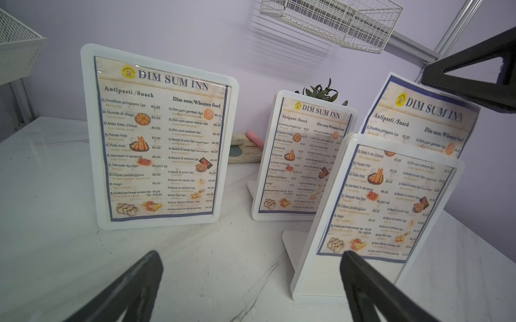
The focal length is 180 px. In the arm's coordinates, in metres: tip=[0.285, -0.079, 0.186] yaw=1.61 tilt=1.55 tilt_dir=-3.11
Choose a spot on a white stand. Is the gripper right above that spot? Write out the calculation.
White stand: at (294, 238)
Going straight down, the gripper lands: below the image
Gap right in the image ≈ 0.122 m
Gap up in the image ≈ 0.165 m
Image right, in the arm's axes = (cos(yaw), sin(yaw)) = (cos(1.61), sin(1.61)) = (-0.039, 0.999)
Image up, in the arm's axes = (-sin(yaw), cos(yaw)) = (-0.999, -0.039)
Move = gap right * image right + gap up * image up = 0.122 * (-0.039, 0.999) + 0.165 * (-0.999, -0.039) = (-0.170, 0.115) m
Goal = tip + move = (0.285, -0.079) + (-0.170, 0.115) = (0.115, 0.036) m
Distance to move = sqrt((-0.170)^2 + 0.115^2) = 0.205 m
Lined up (within 0.02 m)? 0.205 >= 0.02, so no
